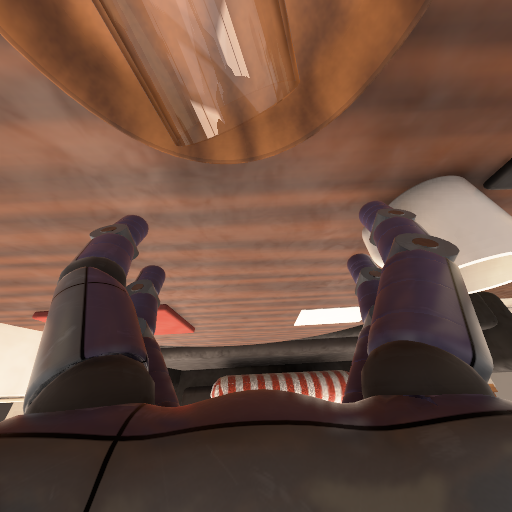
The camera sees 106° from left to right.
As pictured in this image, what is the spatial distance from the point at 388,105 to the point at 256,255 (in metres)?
0.208

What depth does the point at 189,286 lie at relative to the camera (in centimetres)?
36.3

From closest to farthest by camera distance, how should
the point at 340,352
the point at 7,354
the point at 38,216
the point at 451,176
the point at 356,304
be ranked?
the point at 451,176 < the point at 38,216 < the point at 356,304 < the point at 340,352 < the point at 7,354

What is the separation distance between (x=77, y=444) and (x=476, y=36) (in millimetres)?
234

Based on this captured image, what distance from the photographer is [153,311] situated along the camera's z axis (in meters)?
0.124

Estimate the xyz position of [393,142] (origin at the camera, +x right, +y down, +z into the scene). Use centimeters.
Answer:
(11.5, -9.5, 15.9)

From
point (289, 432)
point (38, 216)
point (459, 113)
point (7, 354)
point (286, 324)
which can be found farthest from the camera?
point (7, 354)

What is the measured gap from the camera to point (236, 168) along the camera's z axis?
0.171 m

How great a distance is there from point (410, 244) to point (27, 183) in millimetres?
294

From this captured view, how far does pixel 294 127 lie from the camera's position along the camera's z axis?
0.115m

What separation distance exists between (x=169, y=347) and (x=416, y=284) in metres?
1.209

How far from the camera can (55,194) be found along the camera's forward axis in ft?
0.605

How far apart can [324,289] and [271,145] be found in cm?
34.8

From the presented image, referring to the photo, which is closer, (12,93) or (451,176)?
(12,93)

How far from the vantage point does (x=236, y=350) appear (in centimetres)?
102.9

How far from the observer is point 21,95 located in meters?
0.123

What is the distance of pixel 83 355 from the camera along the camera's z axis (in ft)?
0.139

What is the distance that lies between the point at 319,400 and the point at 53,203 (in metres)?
0.280

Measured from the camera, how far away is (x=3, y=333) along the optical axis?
1698 mm

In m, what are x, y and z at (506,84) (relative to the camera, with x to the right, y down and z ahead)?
(0.172, -0.118, 0.131)

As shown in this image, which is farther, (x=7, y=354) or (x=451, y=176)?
(x=7, y=354)

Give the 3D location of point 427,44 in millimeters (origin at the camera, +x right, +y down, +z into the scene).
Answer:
(102, -126, 113)

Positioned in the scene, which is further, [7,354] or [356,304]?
[7,354]
